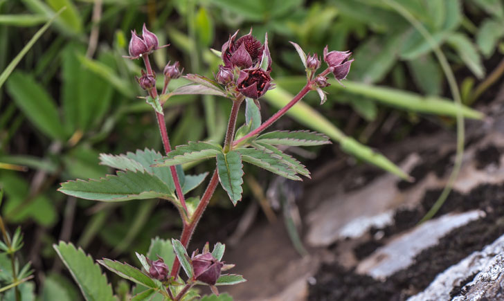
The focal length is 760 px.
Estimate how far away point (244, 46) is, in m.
0.247
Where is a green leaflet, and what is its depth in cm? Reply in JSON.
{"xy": [119, 187], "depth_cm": 26.2}
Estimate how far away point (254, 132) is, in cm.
26.4
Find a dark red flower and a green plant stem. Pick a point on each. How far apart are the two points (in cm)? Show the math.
Dark red flower: at (244, 52), depth ≈ 24.4 cm
Green plant stem: at (165, 139), depth ≈ 27.1 cm
Offset in the image plane ≈ 4.0 cm
Depth offset = 27.1 − 24.4 = 2.7 cm
Straight-line distance = √(offset in the image plane² + depth offset²) = √(4.0² + 2.7²) = 4.8 cm
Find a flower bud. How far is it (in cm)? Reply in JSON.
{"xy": [338, 63], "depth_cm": 25.4}
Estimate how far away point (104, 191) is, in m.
0.262
